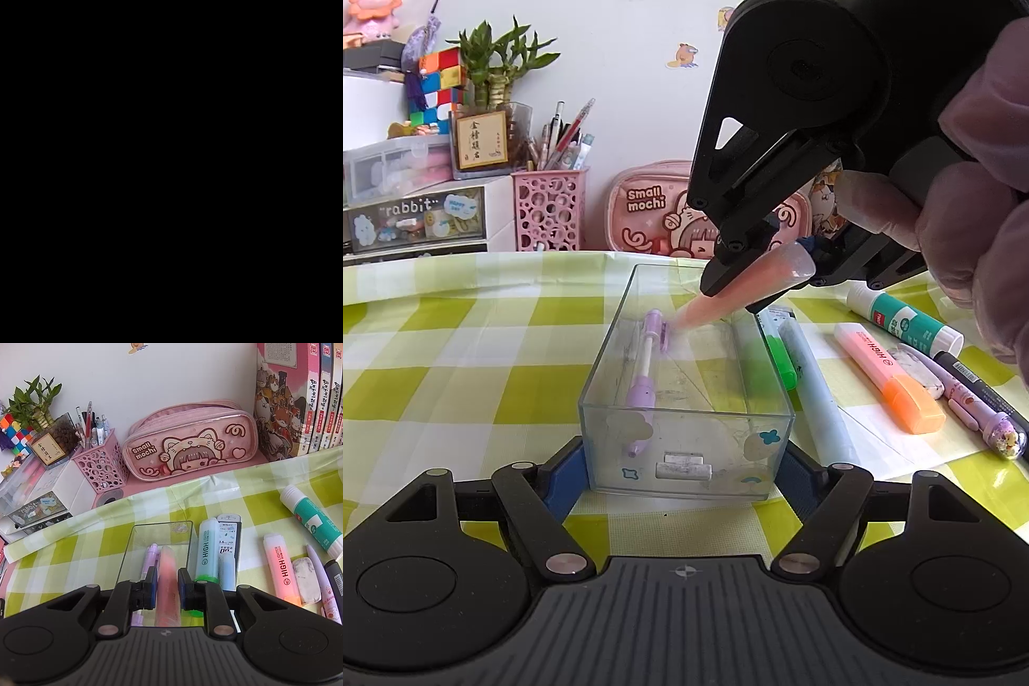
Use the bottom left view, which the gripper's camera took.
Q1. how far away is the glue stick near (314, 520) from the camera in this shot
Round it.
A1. 18 cm from the camera.

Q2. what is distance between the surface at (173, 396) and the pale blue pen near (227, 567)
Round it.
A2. The distance is about 31 cm.

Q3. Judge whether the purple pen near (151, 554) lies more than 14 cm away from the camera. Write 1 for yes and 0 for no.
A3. 1

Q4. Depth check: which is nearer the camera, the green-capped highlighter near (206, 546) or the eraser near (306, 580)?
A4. It looks like the eraser is nearer.

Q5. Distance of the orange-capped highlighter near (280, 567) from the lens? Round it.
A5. The depth is 17 cm.

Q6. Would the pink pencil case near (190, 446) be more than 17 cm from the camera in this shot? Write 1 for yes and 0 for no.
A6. 1

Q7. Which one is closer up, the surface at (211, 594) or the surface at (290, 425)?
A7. The surface at (211, 594), by the look of it.

